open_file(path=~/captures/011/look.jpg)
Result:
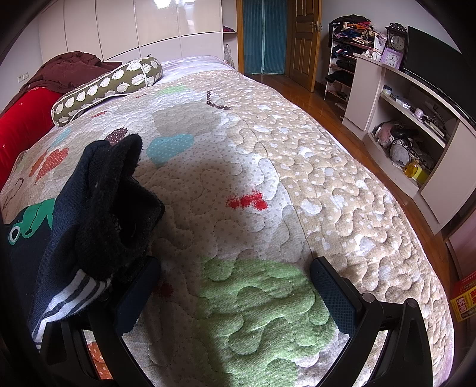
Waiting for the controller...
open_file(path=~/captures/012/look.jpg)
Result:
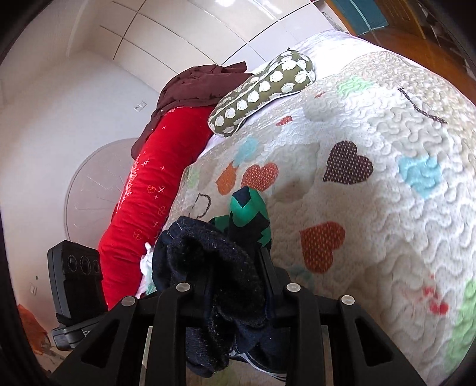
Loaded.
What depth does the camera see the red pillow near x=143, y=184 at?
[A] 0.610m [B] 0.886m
A
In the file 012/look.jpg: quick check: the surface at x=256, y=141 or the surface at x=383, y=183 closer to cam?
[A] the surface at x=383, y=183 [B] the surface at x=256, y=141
A
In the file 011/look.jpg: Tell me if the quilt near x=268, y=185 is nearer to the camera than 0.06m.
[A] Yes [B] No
B
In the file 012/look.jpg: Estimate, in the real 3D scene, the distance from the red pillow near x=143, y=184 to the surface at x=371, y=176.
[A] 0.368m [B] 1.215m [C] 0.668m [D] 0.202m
C
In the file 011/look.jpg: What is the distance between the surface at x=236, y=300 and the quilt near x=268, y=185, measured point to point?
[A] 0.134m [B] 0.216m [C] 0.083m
C
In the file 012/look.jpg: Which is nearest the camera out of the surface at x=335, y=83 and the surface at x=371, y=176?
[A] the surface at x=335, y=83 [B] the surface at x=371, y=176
B
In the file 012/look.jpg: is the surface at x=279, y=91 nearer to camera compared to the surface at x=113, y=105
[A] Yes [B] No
A
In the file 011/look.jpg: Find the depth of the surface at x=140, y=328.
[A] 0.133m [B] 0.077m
B
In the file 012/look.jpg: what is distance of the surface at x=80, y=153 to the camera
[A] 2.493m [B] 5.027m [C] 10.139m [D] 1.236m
D
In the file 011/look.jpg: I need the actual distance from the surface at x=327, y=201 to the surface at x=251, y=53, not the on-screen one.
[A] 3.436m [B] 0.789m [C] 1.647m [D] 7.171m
A
